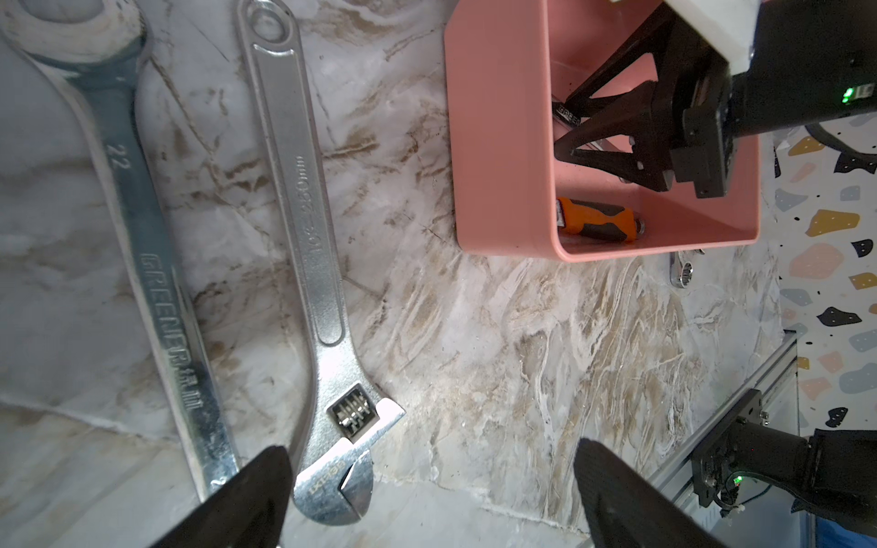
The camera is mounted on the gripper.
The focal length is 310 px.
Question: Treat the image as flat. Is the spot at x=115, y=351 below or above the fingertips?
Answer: above

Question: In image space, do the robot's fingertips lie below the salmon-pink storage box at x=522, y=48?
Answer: yes

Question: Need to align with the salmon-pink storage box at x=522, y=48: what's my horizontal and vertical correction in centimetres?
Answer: right by 3.7 cm, up by 11.2 cm

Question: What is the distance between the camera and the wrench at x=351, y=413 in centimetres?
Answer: 15.9 cm

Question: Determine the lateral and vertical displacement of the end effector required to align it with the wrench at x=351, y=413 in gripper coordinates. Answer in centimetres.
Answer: left by 4.2 cm, down by 4.0 cm

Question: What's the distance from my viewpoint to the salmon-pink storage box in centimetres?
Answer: 13.0 cm

